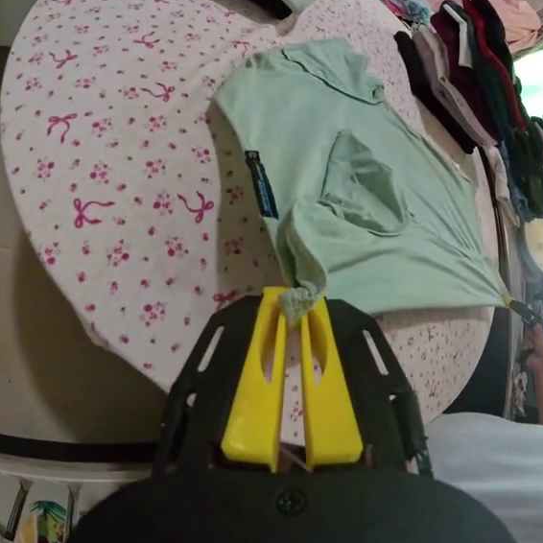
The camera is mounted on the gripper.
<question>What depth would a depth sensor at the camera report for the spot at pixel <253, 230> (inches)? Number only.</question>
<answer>11.0</answer>
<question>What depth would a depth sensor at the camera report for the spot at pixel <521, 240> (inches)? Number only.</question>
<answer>38.1</answer>
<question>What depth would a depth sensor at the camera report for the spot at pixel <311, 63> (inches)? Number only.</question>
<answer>14.3</answer>
